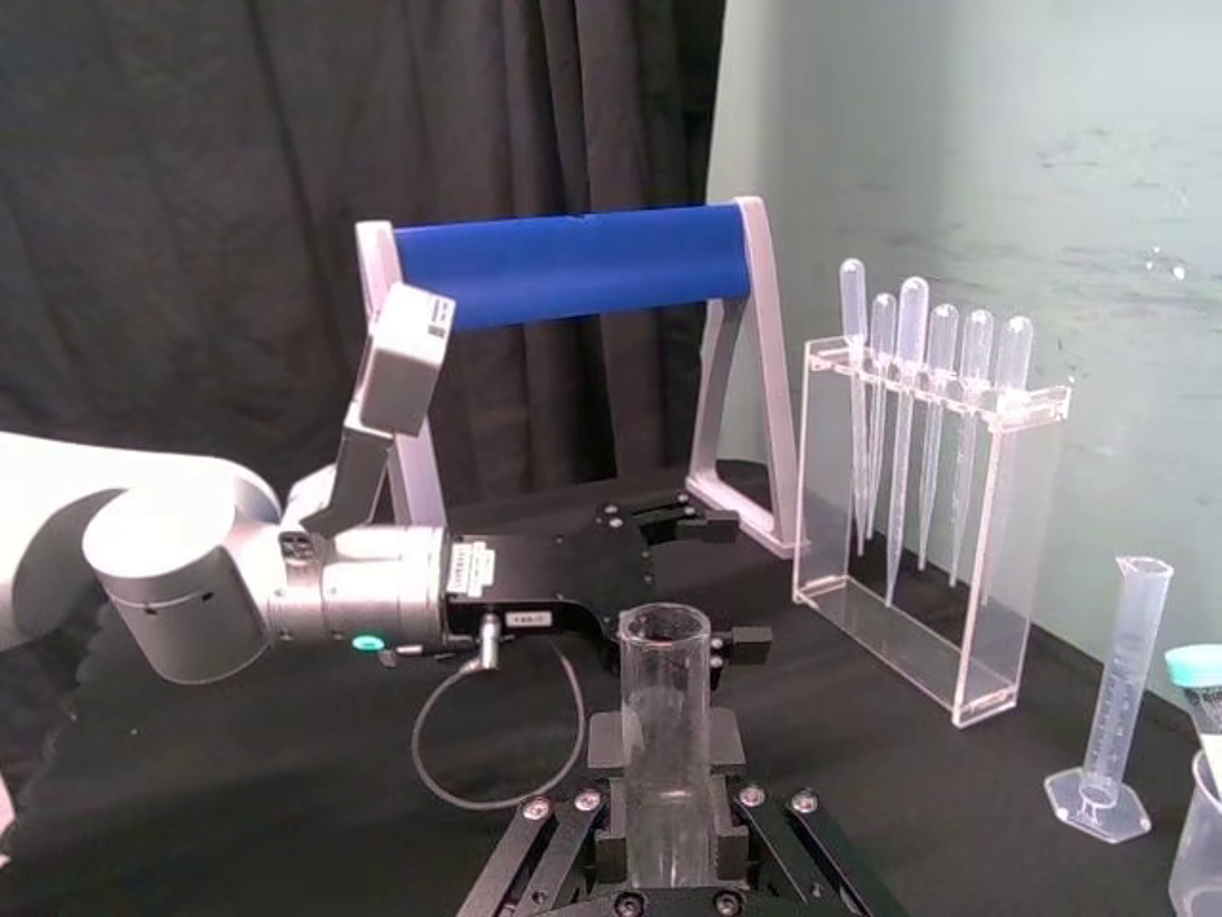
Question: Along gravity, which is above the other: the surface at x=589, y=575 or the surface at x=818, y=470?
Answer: The surface at x=589, y=575.

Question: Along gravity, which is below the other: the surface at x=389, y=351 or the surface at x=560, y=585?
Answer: The surface at x=560, y=585.

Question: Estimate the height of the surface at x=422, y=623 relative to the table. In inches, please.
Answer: Approximately 4.5in.

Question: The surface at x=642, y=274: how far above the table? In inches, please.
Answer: Approximately 9.0in.

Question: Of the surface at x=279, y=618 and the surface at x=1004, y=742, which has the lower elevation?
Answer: The surface at x=1004, y=742.

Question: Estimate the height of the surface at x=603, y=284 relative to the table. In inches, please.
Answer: Approximately 8.9in.

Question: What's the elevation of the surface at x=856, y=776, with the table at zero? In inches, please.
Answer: Approximately 0.0in.

